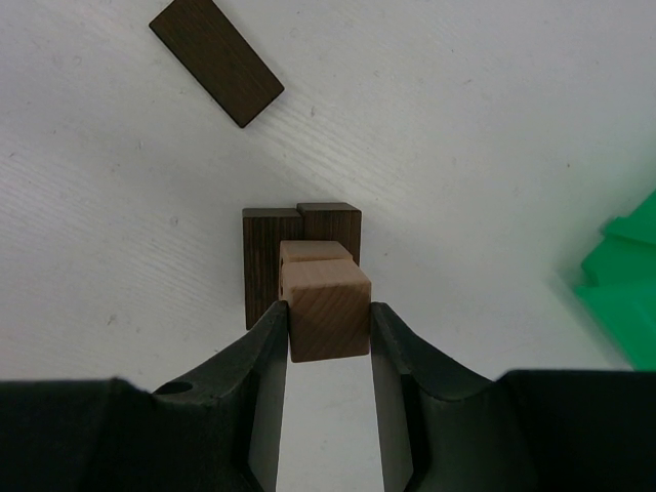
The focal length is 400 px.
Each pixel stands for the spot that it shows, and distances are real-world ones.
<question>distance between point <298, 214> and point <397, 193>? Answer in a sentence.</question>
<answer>The Euclidean distance from point <298, 214> to point <397, 193> measures 0.066 m.</answer>
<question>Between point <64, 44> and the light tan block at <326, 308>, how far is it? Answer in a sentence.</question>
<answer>The actual distance between the light tan block at <326, 308> and point <64, 44> is close to 0.175 m.</answer>
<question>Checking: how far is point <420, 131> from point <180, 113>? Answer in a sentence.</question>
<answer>Point <180, 113> lies at a distance from point <420, 131> of about 0.130 m.</answer>
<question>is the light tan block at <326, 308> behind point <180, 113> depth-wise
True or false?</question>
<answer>false</answer>
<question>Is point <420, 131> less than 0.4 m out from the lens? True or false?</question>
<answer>true</answer>
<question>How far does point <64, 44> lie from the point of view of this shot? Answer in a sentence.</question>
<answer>In this image, the depth of point <64, 44> is roughly 0.185 m.</answer>
